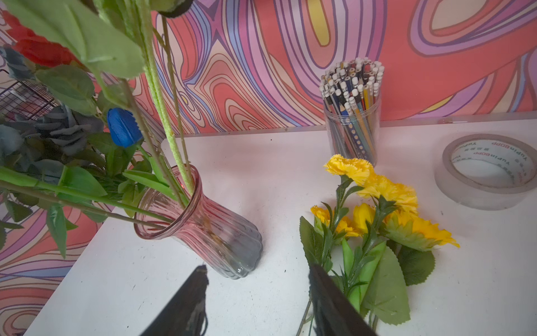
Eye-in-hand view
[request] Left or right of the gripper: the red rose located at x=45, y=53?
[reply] left
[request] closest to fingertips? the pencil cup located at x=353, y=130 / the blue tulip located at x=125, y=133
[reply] the blue tulip
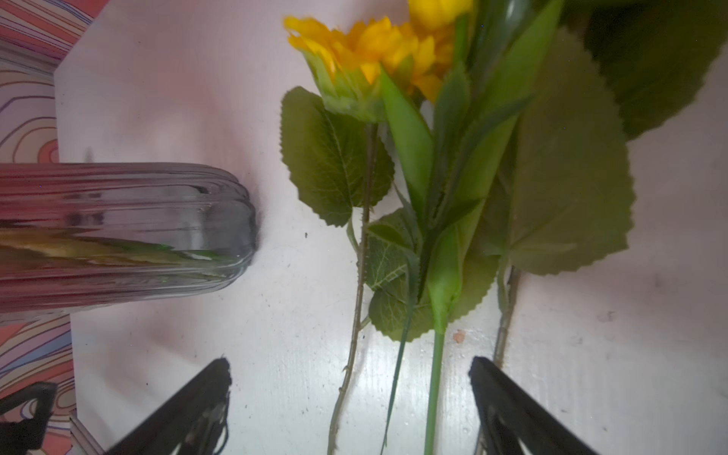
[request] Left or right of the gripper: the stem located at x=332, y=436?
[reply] left
